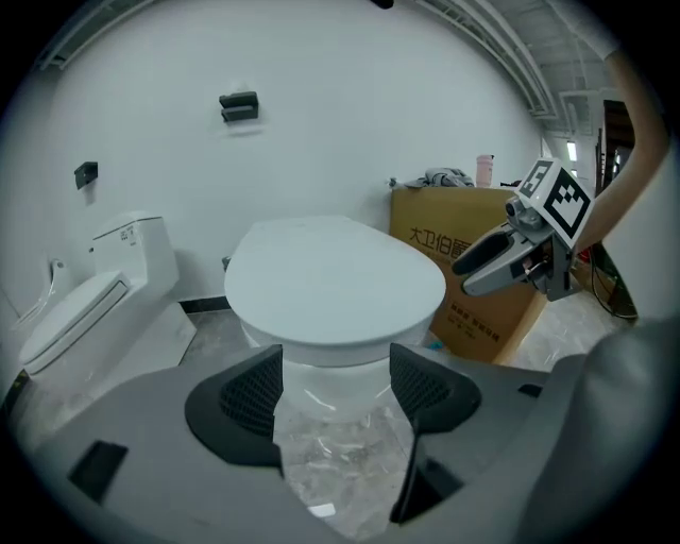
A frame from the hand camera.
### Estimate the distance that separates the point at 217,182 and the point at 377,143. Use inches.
I'd say 34.1 inches.

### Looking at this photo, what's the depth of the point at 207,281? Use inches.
The point at 207,281 sits about 30.7 inches away.

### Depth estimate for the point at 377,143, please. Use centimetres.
The camera is 75.1 centimetres from the point at 377,143.

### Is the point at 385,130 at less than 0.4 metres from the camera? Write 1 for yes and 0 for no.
0

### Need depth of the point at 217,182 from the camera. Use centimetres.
It's about 61.6 centimetres away.

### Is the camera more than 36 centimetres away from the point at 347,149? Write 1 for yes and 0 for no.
1

